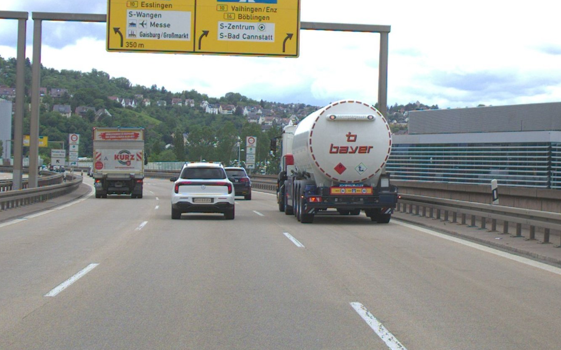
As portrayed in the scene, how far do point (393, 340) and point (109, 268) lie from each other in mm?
9342

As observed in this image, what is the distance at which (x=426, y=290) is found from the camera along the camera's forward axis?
18.3 meters

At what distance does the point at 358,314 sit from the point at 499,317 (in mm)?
1480

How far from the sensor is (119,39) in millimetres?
58962

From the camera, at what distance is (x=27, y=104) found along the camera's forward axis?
59.2 metres

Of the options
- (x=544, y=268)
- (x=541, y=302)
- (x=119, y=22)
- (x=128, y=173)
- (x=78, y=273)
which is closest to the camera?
(x=541, y=302)

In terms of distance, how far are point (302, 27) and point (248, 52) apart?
248cm

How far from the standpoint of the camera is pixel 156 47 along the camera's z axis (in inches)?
2343

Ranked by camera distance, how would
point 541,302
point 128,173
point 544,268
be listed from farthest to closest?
point 128,173 → point 544,268 → point 541,302

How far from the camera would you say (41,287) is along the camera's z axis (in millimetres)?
18234

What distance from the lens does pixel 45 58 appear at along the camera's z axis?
2337 inches

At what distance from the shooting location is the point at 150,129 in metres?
70.7

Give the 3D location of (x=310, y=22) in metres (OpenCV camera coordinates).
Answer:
(1.26, -6.30, 59.88)

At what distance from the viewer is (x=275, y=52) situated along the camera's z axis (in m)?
59.8

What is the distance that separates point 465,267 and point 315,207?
17420 mm

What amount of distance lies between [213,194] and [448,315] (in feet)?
85.4

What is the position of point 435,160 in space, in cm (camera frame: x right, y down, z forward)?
(412, -37, 3827)

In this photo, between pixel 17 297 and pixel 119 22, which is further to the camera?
pixel 119 22

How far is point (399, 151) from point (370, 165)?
861 mm

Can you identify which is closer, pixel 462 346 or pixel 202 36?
pixel 462 346

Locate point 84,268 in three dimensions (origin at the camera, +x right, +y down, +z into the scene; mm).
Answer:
(-2949, 1396, 21595)

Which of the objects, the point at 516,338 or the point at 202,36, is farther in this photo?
the point at 202,36

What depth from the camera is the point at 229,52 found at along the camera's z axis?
59.7 m
